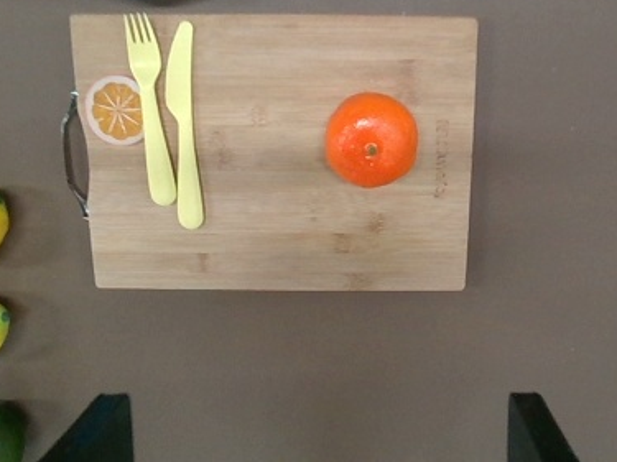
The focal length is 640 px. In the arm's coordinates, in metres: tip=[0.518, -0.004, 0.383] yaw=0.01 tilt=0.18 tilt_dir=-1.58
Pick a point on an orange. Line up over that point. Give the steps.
Orange: pixel (374, 133)
Where the gripper would land: (348, 132)
Offset right in the image ≈ 0.020 m
Offset up in the image ≈ -0.001 m
Image right, in the arm's axes = (cos(yaw), sin(yaw)) = (cos(0.01), sin(0.01)) = (1.000, 0.010)
Image up, in the arm's axes = (-sin(yaw), cos(yaw)) = (-0.010, 1.000)
Move = offset right × image right + offset up × image up = 0.020 × (1.000, 0.010) + (-0.001) × (-0.010, 1.000) = (0.020, -0.001) m
Target = tip + move = (0.518, -0.004) + (0.020, -0.001) = (0.538, -0.005) m
Length of the move = √(0.020² + (-0.001)²) = 0.02002 m
Lined up before the move (within 0.02 m)? 0.02002 ≥ 0.02, so no
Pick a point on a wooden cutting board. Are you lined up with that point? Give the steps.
Wooden cutting board: pixel (285, 226)
Where the gripper would land: (348, 132)
Offset right in the image ≈ -0.058 m
Offset up in the image ≈ -0.092 m
Image right, in the arm's axes = (cos(yaw), sin(yaw)) = (cos(0.01), sin(0.01)) = (1.000, 0.010)
Image up, in the arm's axes = (-sin(yaw), cos(yaw)) = (-0.010, 1.000)
Move = offset right × image right + offset up × image up = -0.058 × (1.000, 0.010) + (-0.092) × (-0.010, 1.000) = (-0.057, -0.093) m
Target = tip + move = (0.518, -0.004) + (-0.057, -0.093) = (0.461, -0.097) m
Length of the move = √((-0.057)² + (-0.093)²) = 0.109 m
Lined up (within 0.02 m)? 0.109 ≥ 0.02, so no
